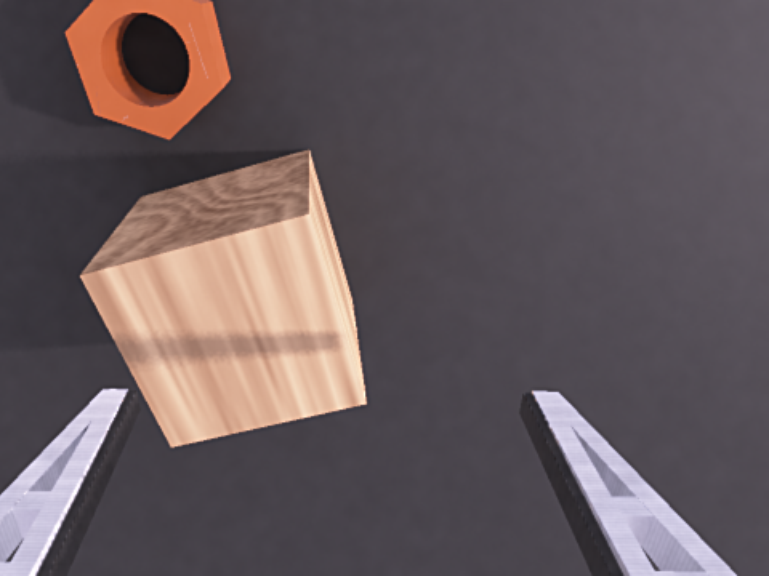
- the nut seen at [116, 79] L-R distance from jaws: 53 mm to the left
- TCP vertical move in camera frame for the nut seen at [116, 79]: up
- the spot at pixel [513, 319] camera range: 187 mm
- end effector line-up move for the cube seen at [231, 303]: 21 mm to the left and 9 mm up
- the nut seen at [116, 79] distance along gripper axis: 60 mm
